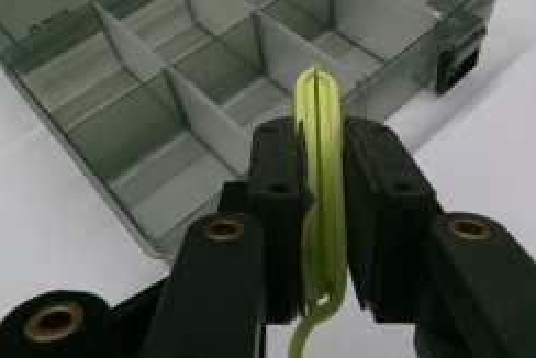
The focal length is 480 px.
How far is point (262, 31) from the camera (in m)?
0.214
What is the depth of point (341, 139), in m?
0.099
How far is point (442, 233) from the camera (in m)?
0.072
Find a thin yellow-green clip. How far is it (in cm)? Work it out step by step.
Position in the image: (317, 117)
Edges: (317, 324), (323, 74)
Size in the image = √((323 − 317)² + (324 − 74)²) = 250 px
Physical size ≈ 5.0 cm
Depth = focal length × physical size / size in the image = 480 × 5.0 / 250 = 9.6 cm
